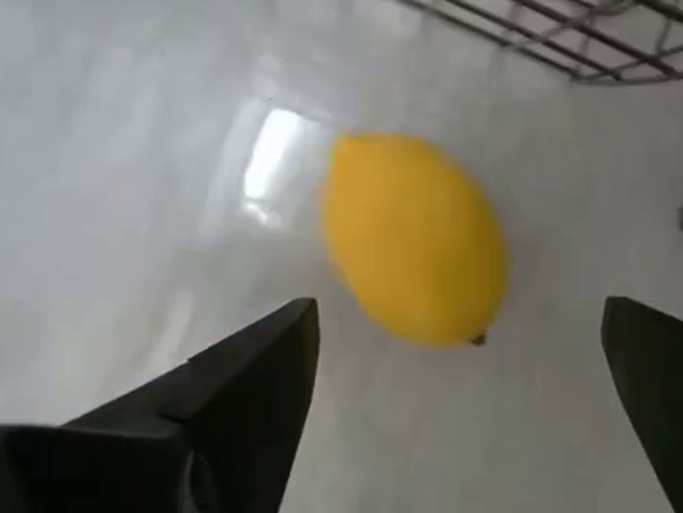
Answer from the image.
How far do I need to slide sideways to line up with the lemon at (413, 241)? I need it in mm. 11 to the left
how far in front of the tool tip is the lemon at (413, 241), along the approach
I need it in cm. 4.2
